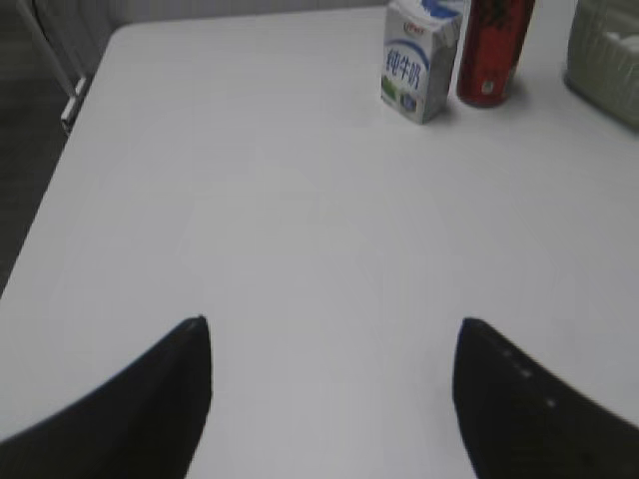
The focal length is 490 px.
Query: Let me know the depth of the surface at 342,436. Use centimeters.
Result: 32.3 cm
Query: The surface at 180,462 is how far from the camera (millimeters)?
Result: 100 mm
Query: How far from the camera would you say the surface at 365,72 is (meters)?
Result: 0.570 m
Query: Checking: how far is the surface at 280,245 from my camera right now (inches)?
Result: 16.6 in
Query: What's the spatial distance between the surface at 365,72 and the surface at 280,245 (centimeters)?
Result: 26.0 cm
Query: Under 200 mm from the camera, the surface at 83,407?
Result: yes
